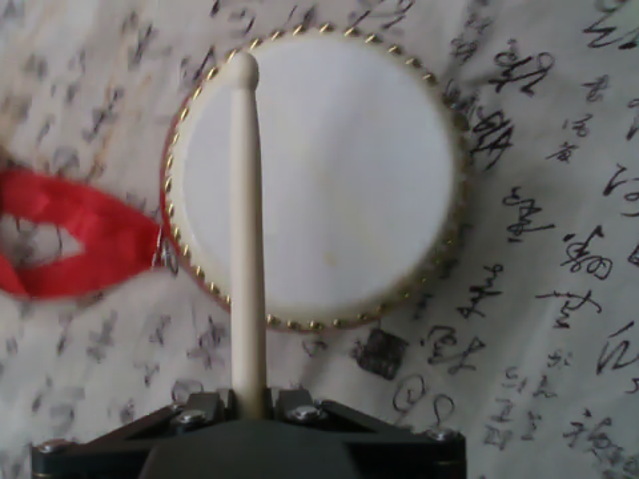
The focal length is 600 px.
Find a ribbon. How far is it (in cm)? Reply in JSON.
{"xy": [25, 194], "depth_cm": 43.5}
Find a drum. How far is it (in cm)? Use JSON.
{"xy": [364, 151], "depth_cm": 31.6}
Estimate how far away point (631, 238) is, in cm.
42.4
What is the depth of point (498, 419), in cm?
43.3
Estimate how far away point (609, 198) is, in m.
0.424
